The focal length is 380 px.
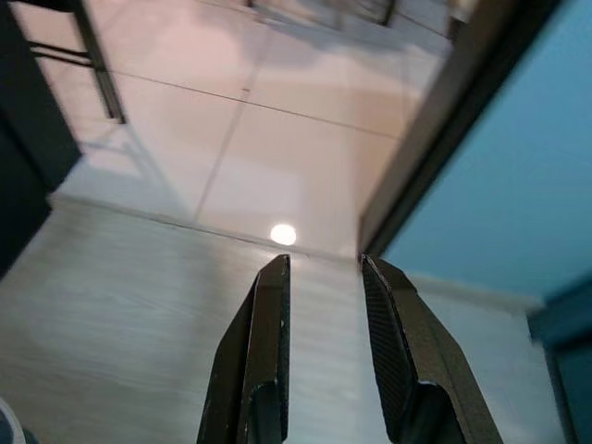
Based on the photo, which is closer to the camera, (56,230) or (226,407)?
(226,407)

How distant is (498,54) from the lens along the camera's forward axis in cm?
45.6

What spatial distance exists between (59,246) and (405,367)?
0.965 metres

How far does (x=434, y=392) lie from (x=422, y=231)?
2.310 feet

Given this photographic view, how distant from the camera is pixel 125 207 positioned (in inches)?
36.26

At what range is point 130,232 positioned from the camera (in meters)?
0.891

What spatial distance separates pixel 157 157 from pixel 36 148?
27.9 centimetres

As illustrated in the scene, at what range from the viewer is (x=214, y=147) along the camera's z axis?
107.1 cm

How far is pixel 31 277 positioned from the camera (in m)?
0.826

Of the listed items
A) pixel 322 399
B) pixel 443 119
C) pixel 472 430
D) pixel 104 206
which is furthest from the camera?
pixel 104 206

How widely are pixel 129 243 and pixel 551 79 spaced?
2.765 feet

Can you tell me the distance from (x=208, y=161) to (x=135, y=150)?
19.7 centimetres

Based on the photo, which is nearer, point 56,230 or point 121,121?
point 56,230

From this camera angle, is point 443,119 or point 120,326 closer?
point 443,119

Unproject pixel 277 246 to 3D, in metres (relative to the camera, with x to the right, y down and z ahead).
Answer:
(-0.045, 0.070, 0.926)

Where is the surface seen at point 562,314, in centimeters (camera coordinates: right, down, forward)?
(58.0, 21.2, 81.9)

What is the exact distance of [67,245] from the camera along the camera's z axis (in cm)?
85.9

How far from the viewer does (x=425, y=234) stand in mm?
740

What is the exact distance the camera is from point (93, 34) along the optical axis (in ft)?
2.709

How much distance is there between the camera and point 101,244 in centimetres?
86.8

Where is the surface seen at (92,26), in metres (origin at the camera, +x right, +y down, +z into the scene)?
(-0.442, -0.416, 0.816)

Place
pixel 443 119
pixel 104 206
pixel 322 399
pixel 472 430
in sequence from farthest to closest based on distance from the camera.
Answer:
pixel 104 206
pixel 322 399
pixel 443 119
pixel 472 430

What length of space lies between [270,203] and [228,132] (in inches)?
10.92
